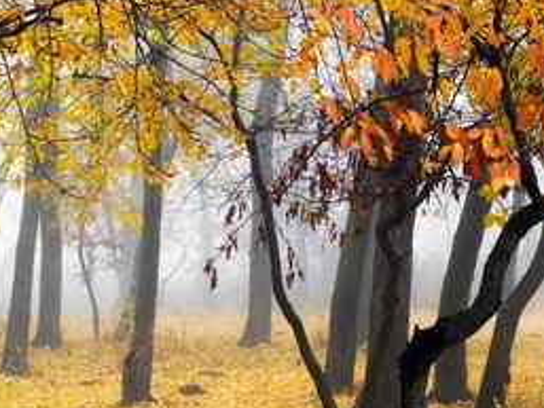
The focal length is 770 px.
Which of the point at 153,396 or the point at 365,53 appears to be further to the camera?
the point at 153,396

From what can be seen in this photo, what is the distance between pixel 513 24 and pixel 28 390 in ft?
35.6

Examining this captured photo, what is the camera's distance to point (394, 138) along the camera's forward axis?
588cm

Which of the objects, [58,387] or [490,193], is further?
[58,387]

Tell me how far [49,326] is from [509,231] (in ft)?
51.2

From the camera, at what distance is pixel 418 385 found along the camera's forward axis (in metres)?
4.89

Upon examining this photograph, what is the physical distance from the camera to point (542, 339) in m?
19.0

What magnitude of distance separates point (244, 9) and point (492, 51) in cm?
228

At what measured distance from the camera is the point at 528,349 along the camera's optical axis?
16838mm

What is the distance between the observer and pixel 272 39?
8.43 meters

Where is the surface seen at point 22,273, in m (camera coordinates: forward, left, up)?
(16.34, 5.02, -1.44)

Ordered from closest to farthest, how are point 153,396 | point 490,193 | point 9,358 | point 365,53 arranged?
point 365,53 → point 490,193 → point 153,396 → point 9,358

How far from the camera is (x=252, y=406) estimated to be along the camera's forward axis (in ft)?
36.3

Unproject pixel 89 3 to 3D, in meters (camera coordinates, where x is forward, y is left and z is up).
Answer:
(6.43, 1.43, 1.61)

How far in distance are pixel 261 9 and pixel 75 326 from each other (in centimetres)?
2200

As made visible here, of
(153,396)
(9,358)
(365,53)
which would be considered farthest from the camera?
(9,358)

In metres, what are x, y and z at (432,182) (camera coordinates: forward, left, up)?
(5.71, -1.22, 0.16)

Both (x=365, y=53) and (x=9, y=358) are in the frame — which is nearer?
(x=365, y=53)

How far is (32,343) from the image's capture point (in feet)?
62.2

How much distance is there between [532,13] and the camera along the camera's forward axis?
4.30 m

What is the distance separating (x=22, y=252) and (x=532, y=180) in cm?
1336

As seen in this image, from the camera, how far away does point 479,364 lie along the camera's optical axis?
1443 cm

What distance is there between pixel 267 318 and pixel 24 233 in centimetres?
597
